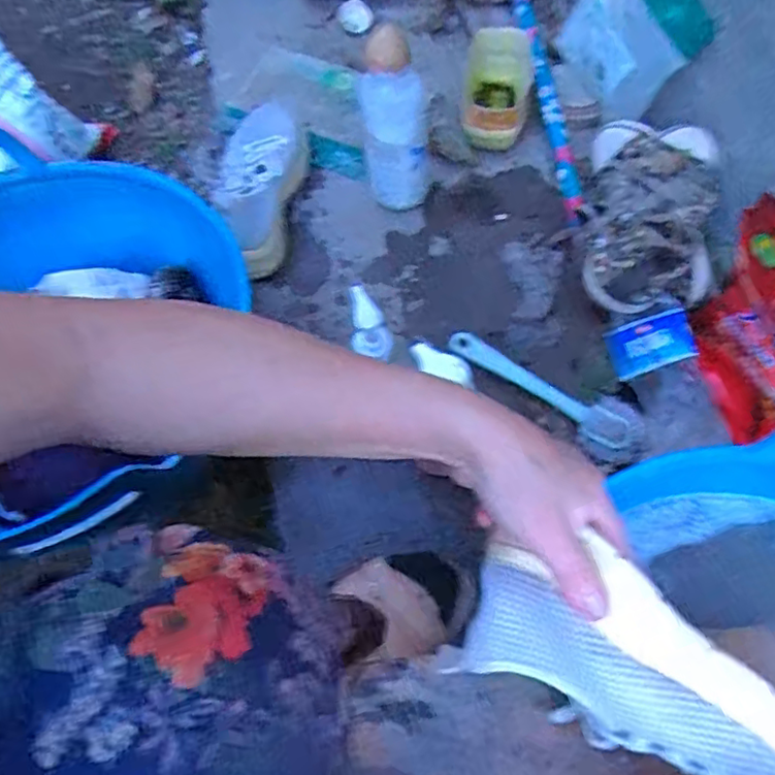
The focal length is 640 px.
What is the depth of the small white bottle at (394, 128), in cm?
67.1
